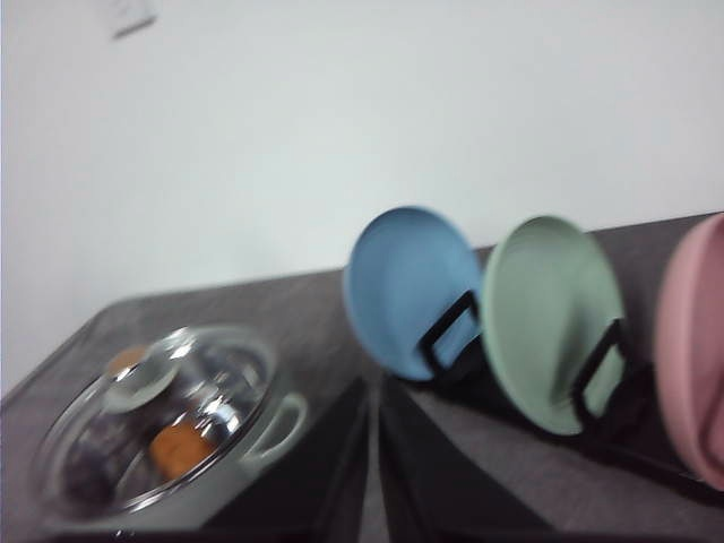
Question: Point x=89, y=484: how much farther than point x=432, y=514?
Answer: About 422 mm.

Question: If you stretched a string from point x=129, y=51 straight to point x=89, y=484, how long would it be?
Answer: About 659 mm apart.

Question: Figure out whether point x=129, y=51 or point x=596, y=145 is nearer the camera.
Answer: Point x=596, y=145 is the nearer one.

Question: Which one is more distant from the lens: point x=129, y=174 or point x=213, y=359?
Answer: Point x=129, y=174, I'd say.

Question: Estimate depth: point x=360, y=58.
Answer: Depth: 730 mm.

